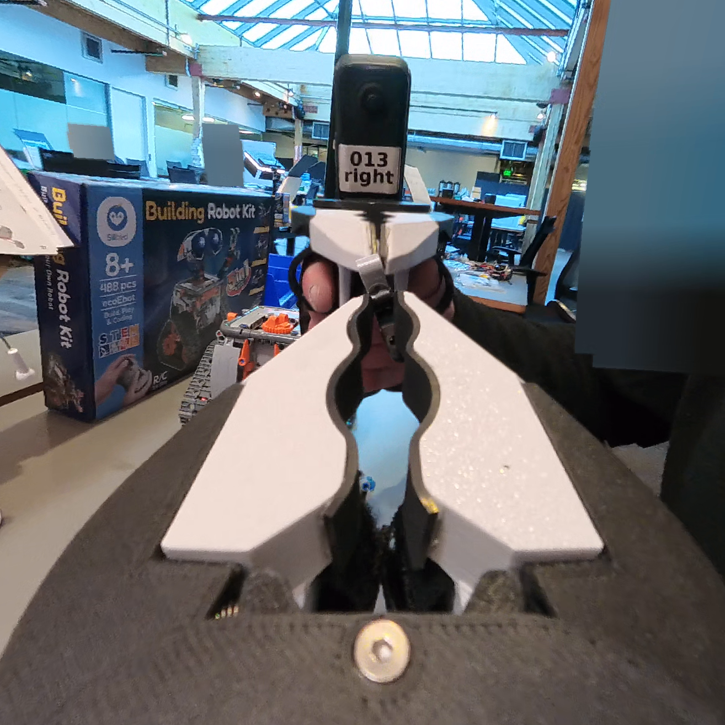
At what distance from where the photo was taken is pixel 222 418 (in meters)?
0.09

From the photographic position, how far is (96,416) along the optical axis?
453 millimetres

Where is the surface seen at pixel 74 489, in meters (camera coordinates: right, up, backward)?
(-0.220, -0.096, -0.363)

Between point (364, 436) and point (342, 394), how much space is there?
0.39m

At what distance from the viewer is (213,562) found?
0.214 feet

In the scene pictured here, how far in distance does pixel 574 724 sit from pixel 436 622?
0.62 inches

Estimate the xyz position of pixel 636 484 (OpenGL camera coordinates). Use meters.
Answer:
(0.045, -0.020, -0.071)

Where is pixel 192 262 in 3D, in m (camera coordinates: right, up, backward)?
(-0.191, 0.117, -0.518)

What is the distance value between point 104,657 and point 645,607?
6.6 centimetres

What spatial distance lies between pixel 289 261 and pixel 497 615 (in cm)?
90.8

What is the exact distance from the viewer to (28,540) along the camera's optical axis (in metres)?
0.31

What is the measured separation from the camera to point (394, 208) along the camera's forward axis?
0.25m

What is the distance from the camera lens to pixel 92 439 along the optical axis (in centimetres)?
42.8

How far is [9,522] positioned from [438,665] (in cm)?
38.1

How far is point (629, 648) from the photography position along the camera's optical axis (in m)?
0.05

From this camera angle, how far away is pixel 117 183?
41.8 cm

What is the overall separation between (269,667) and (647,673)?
0.133 feet

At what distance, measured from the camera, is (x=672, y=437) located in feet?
1.00
